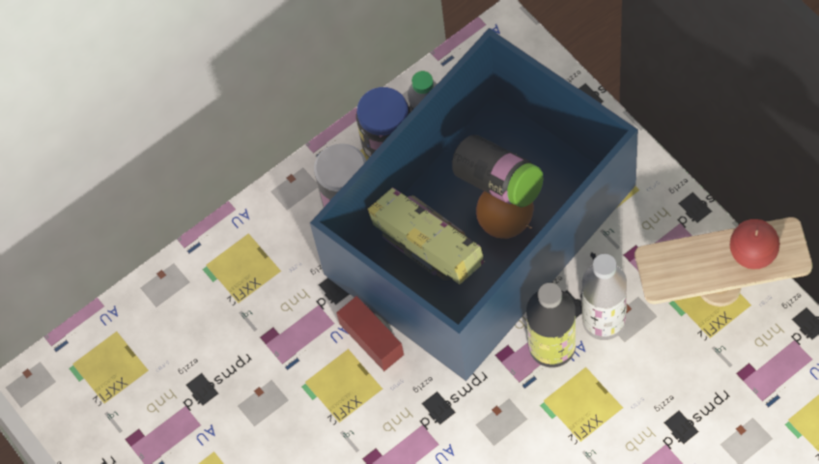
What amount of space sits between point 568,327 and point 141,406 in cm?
60.4

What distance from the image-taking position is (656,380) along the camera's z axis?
9.596 feet

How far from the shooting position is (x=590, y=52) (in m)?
4.08

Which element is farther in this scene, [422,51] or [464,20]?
[464,20]

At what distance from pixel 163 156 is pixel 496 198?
2.006 ft

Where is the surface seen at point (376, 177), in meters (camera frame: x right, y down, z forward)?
(-0.046, -0.075, 2.948)

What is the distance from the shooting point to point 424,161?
306.2cm

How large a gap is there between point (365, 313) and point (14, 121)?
1.817ft

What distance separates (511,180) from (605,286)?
20.2 centimetres

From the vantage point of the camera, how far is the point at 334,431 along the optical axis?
2929mm

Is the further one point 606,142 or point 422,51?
point 422,51

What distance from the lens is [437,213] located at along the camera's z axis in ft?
10.02

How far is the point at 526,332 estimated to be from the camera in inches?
116.91

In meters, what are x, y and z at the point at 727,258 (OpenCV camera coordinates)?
(0.428, 0.036, 2.892)

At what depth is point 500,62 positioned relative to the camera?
3.02 meters

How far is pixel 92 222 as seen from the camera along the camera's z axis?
3.32 meters

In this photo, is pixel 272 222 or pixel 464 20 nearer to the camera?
pixel 272 222
